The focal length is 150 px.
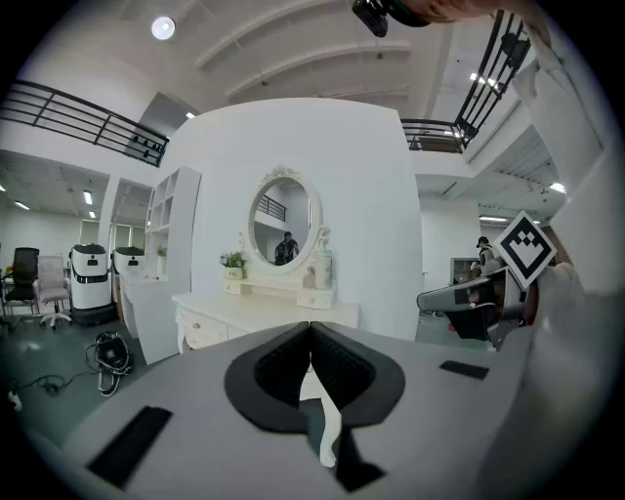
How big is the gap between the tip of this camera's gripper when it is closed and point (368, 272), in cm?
69.3

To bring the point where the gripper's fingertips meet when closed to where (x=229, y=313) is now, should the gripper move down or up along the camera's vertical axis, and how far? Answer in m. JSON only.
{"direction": "down", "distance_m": 0.215}

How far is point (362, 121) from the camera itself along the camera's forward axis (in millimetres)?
767

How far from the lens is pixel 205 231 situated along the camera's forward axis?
3.834 feet

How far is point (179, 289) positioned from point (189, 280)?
143mm

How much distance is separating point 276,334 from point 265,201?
1008 mm

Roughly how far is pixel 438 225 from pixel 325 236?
263.9cm

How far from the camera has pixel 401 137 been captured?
2.271 ft

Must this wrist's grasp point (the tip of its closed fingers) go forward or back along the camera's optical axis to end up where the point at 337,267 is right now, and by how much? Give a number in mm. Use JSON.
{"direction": "forward", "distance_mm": 679}

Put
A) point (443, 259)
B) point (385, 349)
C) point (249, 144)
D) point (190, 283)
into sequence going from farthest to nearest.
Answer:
point (443, 259), point (190, 283), point (249, 144), point (385, 349)

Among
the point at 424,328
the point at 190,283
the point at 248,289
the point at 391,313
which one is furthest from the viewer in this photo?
the point at 424,328

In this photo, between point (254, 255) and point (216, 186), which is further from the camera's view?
point (216, 186)

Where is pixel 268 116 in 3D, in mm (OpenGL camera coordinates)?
(-381, 1197, -1018)

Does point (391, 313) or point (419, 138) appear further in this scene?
point (419, 138)

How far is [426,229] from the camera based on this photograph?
2231 mm

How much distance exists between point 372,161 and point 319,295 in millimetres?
797

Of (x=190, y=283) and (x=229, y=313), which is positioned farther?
(x=190, y=283)

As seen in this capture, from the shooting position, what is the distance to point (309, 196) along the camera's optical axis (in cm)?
82.7

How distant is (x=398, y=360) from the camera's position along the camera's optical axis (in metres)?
0.048

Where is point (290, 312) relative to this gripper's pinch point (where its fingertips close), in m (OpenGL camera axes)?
(-0.098, -0.222, -0.509)

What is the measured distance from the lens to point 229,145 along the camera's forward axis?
1151 mm

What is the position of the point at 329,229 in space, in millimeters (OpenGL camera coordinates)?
(104, 121, -811)

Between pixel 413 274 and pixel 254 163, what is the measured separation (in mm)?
1306

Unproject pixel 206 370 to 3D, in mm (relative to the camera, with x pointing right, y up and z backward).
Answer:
(-43, -49, -43)

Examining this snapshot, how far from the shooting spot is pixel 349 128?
2.601 feet

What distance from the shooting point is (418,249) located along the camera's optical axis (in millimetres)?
661

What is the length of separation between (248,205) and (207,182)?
754 mm
